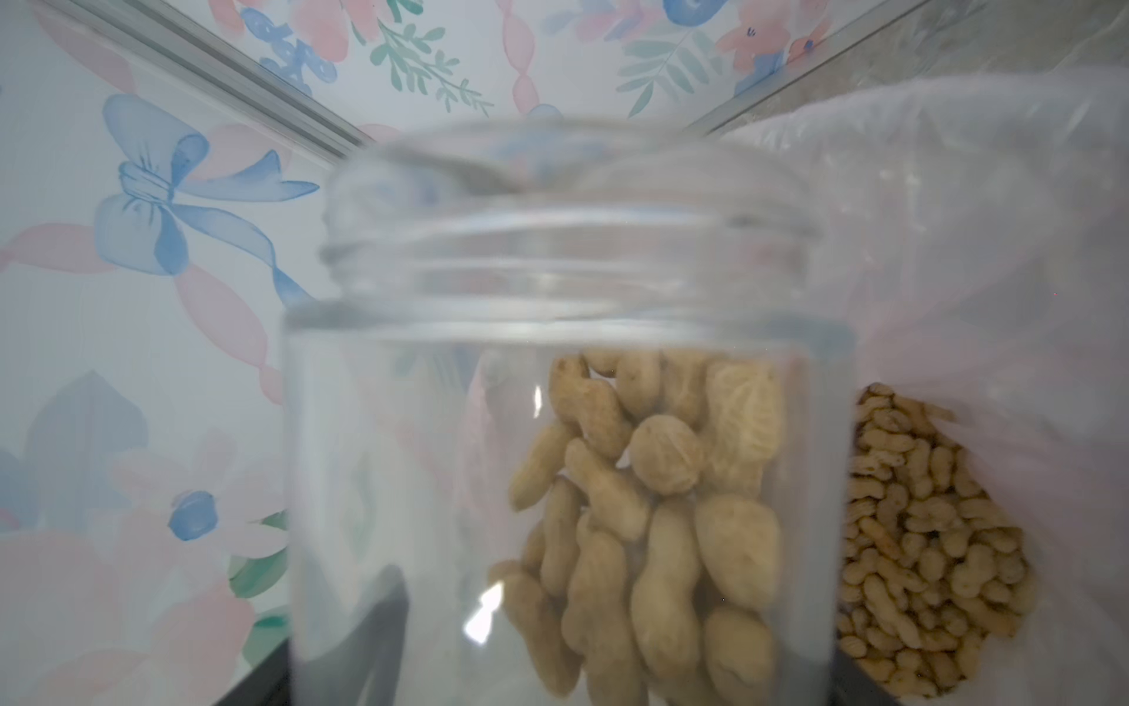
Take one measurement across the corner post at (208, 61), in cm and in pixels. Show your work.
True size ≈ 4.6 cm
Opposite edges: (195, 87), (221, 40)
Apparent size = sqrt((221 - 195)^2 + (87 - 40)^2) = 54 px
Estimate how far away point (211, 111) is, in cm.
36.3
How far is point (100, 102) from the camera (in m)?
0.30
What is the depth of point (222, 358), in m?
0.32
